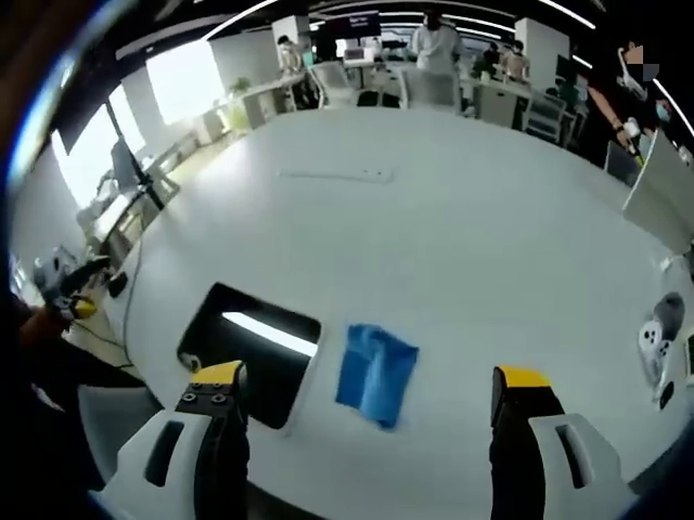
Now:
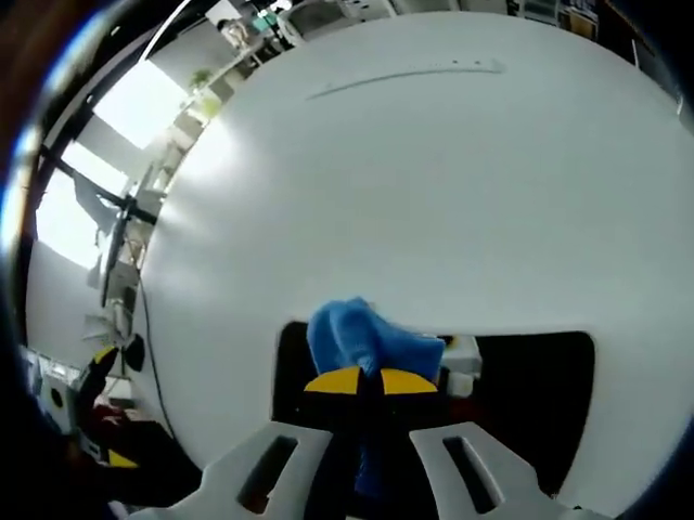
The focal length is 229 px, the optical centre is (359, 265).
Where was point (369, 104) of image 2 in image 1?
[297, 194]
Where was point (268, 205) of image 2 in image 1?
[229, 232]
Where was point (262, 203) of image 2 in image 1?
[227, 230]
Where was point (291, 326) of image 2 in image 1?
[216, 285]
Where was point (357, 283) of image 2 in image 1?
[244, 275]
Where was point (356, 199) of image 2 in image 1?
[261, 243]
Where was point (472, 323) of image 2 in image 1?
[273, 300]
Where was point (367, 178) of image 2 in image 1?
[270, 235]
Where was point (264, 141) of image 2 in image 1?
[244, 193]
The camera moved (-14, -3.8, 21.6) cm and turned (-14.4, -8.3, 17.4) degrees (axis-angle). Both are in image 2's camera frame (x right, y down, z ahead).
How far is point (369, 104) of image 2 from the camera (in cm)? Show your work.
Same point in image 1: (297, 194)
Lens distortion: too large to triangulate
Depth by eye: about 22.9 cm
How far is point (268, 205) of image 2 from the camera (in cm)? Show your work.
Same point in image 1: (229, 232)
Lens distortion: too large to triangulate
Depth by eye: about 22.7 cm
